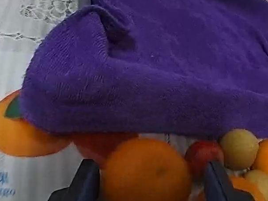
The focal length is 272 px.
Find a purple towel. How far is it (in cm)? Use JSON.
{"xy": [182, 56], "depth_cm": 21.6}
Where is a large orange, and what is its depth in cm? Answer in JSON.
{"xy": [147, 182], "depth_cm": 10.3}
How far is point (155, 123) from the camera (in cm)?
15.2
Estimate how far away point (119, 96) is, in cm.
13.0
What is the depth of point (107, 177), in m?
0.108
